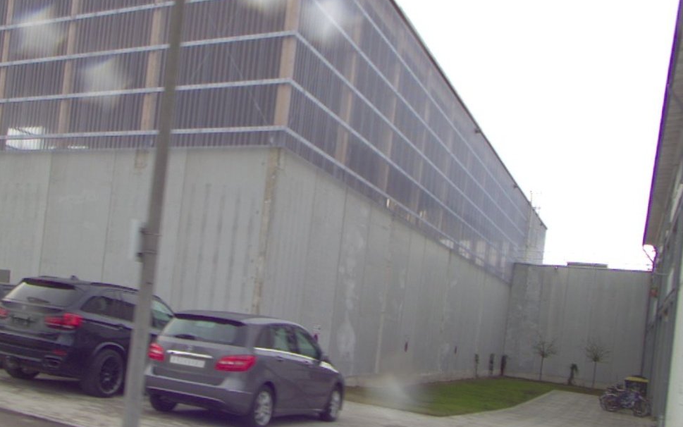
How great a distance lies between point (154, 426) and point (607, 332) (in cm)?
4738

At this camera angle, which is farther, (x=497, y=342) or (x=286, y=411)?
(x=497, y=342)

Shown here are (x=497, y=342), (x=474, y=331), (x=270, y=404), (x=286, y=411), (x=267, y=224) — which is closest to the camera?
(x=270, y=404)

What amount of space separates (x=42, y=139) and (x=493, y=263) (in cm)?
3092

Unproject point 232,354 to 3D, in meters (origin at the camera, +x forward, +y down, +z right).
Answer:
(8.85, 1.75, -1.41)

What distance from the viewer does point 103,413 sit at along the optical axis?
336 inches

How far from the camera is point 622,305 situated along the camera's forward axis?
166 feet

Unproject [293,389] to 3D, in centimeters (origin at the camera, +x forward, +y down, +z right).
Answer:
(982, 242, -68)

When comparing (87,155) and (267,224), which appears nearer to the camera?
(267,224)

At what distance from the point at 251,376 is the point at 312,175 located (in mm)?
11804

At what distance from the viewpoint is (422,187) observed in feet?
98.7

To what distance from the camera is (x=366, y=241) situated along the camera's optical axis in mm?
24575

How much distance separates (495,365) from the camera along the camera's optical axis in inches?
1884

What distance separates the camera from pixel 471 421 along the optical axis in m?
15.9

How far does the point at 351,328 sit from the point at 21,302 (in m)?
14.9

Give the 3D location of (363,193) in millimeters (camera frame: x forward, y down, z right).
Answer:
(23654, -612, 656)

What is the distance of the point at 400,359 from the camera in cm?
2913

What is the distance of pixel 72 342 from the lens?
31.2 ft

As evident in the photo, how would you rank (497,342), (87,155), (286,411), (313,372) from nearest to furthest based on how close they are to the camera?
(286,411) → (313,372) → (87,155) → (497,342)

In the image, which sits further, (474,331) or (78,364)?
(474,331)

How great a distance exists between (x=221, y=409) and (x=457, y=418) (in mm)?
8375

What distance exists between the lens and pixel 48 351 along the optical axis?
9.37 metres

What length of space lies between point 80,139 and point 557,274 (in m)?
39.5
